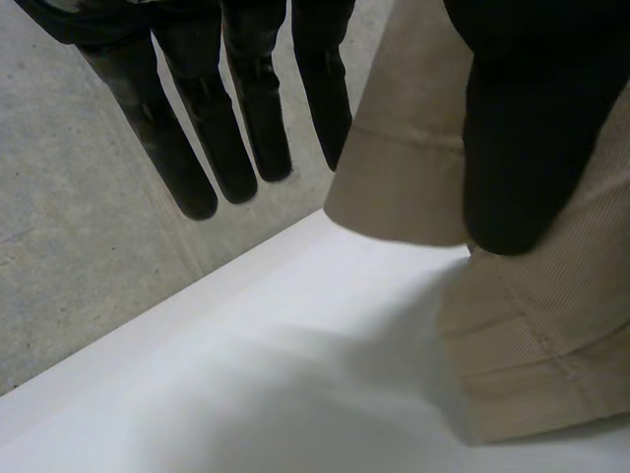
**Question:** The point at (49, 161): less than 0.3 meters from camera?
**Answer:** no

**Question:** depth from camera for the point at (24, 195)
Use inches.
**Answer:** 16.5

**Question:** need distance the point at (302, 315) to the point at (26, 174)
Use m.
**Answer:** 0.364

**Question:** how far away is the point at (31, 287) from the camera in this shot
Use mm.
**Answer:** 418

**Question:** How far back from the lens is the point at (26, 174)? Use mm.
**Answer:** 421

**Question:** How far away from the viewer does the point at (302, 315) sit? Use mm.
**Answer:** 278

